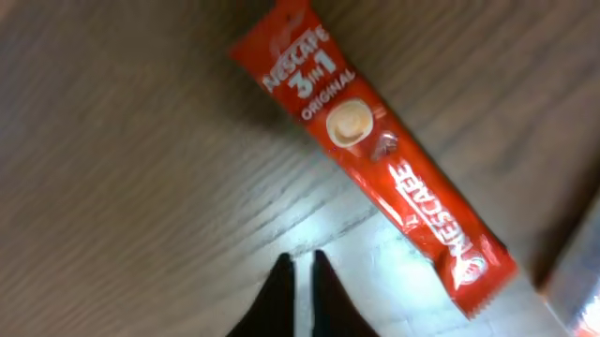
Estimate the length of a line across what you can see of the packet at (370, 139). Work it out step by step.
True size ≈ 15.3 cm
Edges: (262, 20), (502, 285)
Apparent size = √((502 - 262)² + (285 - 20)²) = 358 px
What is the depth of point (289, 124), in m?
0.130
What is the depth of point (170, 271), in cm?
16.1
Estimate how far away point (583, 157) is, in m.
0.122
